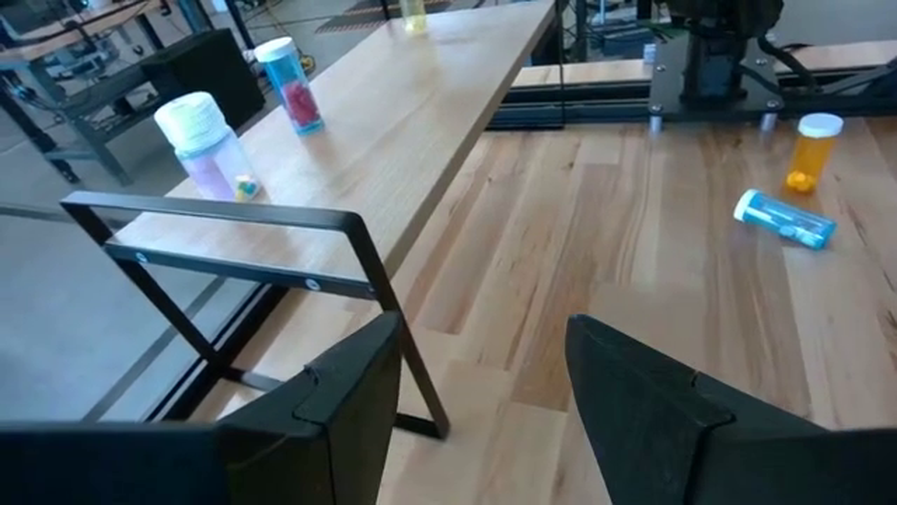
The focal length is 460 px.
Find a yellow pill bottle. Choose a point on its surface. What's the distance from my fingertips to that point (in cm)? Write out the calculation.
Where the fingertips would meet: at (493, 335), depth ≈ 11.0 cm
Yellow pill bottle: at (820, 126), depth ≈ 34.8 cm
Forward = object depth − fingertip depth = 34.8 − 11.0 = 23.8 cm
Right of the fingertips ≈ 27.6 cm
Down from the fingertips ≈ -11.9 cm
Straight-line distance = √(forward² + right² + down²) = √(23.8² + 27.6² + (-11.9)²) = 38.3 cm
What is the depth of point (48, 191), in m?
3.08
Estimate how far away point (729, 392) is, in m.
0.07
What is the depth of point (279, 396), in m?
0.07
